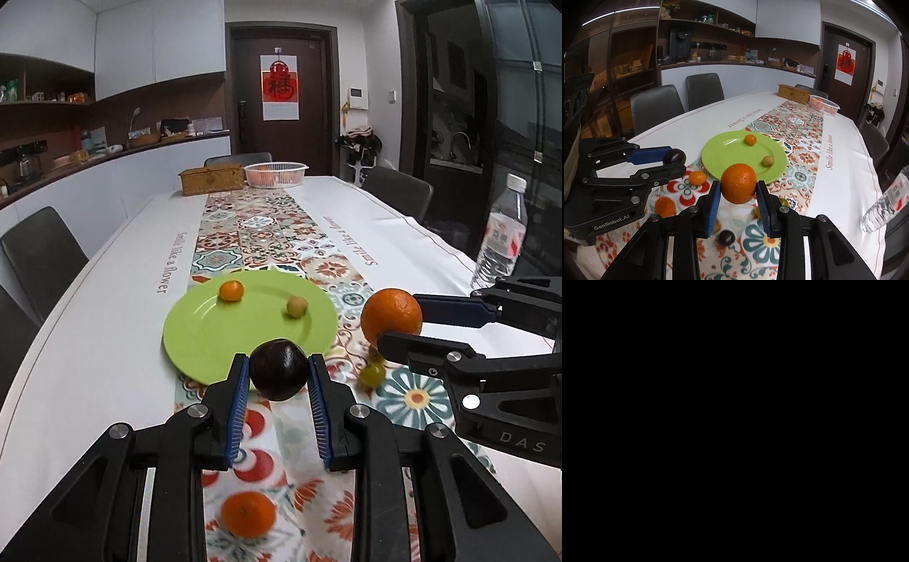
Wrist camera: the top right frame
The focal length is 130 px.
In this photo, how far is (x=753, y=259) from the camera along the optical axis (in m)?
0.155

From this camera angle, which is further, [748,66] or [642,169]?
[748,66]

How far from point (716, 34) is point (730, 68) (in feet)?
2.322

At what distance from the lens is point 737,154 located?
0.358 metres

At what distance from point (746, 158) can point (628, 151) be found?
0.914 feet

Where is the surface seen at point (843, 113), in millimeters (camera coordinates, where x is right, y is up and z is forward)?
(1844, 615, 1745)

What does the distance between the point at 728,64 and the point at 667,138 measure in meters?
1.291

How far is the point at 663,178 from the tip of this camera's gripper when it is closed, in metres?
0.074

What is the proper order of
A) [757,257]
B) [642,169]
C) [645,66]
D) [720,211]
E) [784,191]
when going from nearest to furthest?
[642,169] < [757,257] < [720,211] < [784,191] < [645,66]

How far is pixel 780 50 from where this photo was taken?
5.581 feet

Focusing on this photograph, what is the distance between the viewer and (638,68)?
0.711 m

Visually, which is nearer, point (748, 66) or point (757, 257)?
point (757, 257)

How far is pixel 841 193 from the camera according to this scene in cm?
26.0

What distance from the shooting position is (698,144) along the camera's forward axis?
1.298 ft

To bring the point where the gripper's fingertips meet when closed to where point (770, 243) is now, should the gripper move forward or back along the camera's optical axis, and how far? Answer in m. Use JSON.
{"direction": "forward", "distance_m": 0.048}

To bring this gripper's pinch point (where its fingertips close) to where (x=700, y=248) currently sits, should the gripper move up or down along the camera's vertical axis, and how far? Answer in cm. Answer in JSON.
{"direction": "down", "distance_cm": 12.5}

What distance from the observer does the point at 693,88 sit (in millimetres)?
1006

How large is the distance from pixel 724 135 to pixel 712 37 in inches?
70.03

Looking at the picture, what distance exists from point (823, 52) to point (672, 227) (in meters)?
2.473

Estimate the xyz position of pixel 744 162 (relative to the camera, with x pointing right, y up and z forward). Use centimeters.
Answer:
(1.6, -3.6, 33.5)

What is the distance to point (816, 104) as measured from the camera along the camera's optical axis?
0.808 m

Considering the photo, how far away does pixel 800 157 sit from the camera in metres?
0.370

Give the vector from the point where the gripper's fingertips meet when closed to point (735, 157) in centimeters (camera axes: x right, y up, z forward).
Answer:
(-1.0, 1.2, 21.9)

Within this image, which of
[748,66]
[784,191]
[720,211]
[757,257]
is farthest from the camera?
[748,66]

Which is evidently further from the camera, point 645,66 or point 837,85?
point 837,85

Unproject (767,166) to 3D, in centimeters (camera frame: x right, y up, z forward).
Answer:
(7.2, -4.6, 32.1)

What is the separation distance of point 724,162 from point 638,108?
0.773 m
